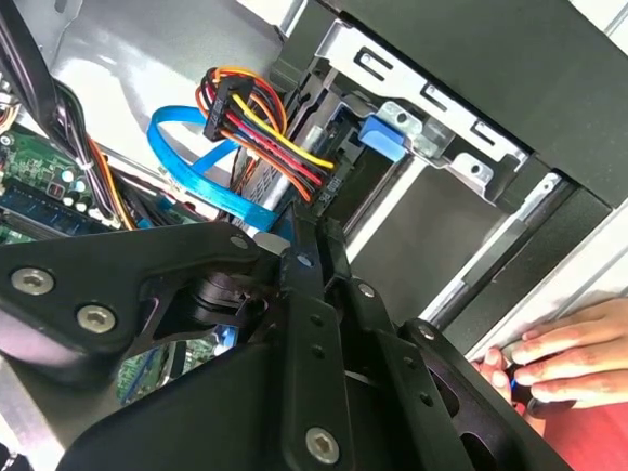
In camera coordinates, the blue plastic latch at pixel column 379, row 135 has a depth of 15 centimetres.
